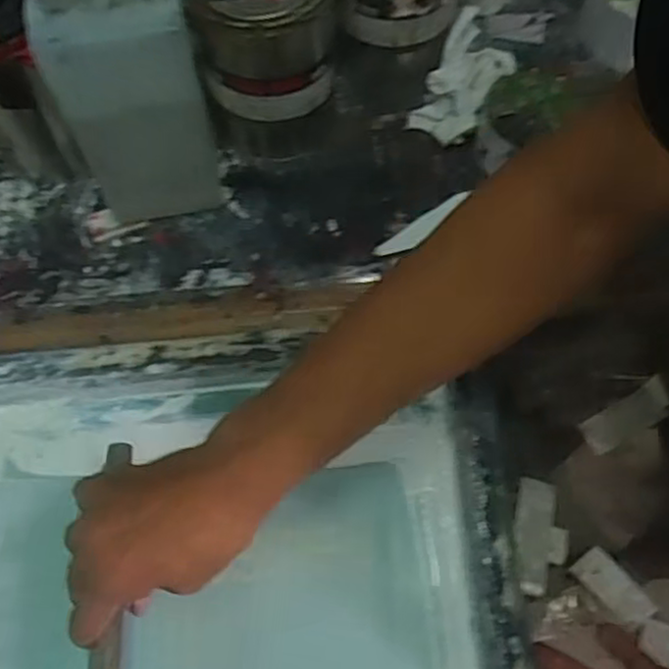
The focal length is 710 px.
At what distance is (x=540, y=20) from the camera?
0.68m

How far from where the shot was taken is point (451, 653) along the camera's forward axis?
1.514ft

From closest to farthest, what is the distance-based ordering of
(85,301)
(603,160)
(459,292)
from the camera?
(603,160)
(459,292)
(85,301)

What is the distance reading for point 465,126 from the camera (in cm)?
60.7

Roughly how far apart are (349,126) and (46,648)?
0.47 meters

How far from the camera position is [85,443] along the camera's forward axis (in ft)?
1.73

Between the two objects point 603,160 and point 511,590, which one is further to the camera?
point 511,590

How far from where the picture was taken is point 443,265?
1.153 ft

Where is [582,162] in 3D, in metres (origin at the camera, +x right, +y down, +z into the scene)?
(0.110, -0.077, 0.321)

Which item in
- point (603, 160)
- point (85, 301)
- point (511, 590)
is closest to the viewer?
point (603, 160)

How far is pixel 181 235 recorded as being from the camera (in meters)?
0.60

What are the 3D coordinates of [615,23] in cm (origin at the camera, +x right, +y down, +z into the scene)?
(26.1, -28.9, 67.4)

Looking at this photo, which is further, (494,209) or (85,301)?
(85,301)

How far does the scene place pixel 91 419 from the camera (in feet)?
1.75

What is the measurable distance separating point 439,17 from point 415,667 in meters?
0.50

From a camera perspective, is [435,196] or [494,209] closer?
[494,209]

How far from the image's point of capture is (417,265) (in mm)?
355

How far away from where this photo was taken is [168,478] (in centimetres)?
38.6

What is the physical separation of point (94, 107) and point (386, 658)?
0.41m

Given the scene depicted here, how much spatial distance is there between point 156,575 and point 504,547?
21.8 centimetres

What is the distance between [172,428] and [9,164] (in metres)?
0.29

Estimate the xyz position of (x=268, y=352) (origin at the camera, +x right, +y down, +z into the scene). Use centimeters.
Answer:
(-4.8, 1.3, 51.2)

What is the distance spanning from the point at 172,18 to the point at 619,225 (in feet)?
0.96
